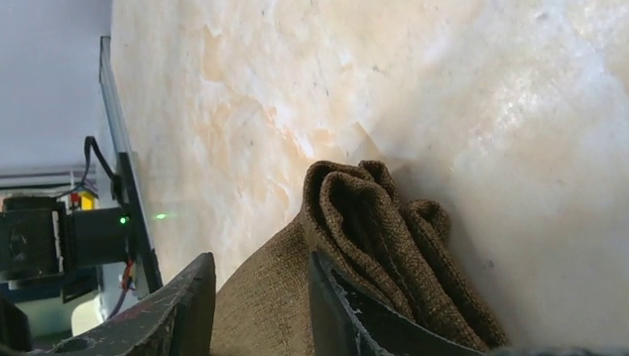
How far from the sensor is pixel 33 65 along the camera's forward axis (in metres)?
0.586

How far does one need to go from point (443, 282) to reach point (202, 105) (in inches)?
7.62

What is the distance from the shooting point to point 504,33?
94mm

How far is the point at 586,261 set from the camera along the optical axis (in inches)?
3.26

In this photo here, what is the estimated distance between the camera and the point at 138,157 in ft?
1.472

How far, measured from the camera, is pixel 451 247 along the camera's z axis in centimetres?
10.9

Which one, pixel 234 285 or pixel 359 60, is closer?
pixel 359 60

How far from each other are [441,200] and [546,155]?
2.8 centimetres

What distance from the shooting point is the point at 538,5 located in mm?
88

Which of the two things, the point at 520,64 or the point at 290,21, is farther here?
the point at 290,21

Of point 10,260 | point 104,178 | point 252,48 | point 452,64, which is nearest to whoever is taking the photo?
point 452,64

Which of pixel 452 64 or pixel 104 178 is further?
pixel 104 178

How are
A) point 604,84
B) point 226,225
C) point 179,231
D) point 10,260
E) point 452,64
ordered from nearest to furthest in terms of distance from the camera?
point 604,84 < point 452,64 < point 226,225 < point 179,231 < point 10,260

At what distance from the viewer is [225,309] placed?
0.186 m

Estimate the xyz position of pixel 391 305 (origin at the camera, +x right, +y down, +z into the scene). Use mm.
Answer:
(19, 33, 109)

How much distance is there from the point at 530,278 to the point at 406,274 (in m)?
0.028

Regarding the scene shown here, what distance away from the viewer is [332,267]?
122 mm

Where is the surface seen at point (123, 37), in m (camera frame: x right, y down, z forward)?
(-0.211, -0.155, 0.462)

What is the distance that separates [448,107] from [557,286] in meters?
0.046

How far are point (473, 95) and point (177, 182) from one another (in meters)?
0.262

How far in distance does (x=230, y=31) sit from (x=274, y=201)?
0.091m

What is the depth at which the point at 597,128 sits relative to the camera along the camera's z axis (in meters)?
0.081

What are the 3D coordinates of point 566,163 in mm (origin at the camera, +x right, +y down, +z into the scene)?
(47, -3, 85)
